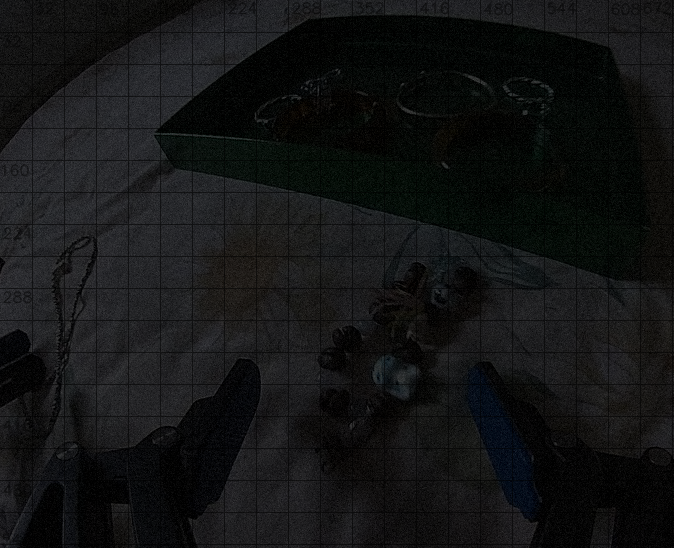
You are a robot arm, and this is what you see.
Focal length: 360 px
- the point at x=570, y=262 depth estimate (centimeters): 13.0
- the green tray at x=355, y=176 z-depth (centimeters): 16.1
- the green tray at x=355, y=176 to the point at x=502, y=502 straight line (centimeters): 14.5
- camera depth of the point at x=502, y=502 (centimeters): 9.1
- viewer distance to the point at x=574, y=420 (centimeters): 9.8
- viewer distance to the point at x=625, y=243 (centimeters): 10.6
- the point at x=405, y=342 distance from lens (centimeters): 12.7
